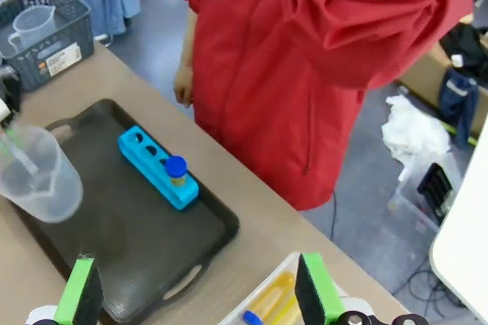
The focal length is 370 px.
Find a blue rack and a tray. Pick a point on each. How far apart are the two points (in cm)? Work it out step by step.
Blue rack: at (139, 148), depth ≈ 64.6 cm
Tray: at (153, 249), depth ≈ 61.3 cm
Offset in the image plane ≈ 17.4 cm
Depth offset = 64.6 − 61.3 = 3.3 cm
Distance = √(offset in the image plane² + depth offset²) = √(17.4² + 3.3²) = 17.7 cm
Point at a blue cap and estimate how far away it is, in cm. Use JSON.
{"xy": [175, 163], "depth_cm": 56.8}
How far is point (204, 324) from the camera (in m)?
0.55
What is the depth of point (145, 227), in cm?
63.3
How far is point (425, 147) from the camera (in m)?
1.70
